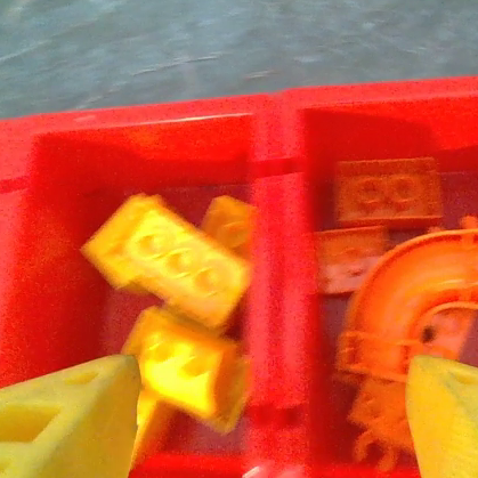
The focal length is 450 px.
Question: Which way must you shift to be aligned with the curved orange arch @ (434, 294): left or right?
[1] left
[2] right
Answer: [2]

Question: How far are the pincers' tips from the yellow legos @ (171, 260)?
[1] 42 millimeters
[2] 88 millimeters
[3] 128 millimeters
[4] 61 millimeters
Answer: [3]

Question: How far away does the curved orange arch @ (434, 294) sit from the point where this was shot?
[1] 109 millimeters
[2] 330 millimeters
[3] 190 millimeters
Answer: [3]

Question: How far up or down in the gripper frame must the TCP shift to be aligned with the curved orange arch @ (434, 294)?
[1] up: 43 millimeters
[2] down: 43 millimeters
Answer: [2]

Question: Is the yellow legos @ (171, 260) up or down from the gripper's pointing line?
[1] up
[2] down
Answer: [2]

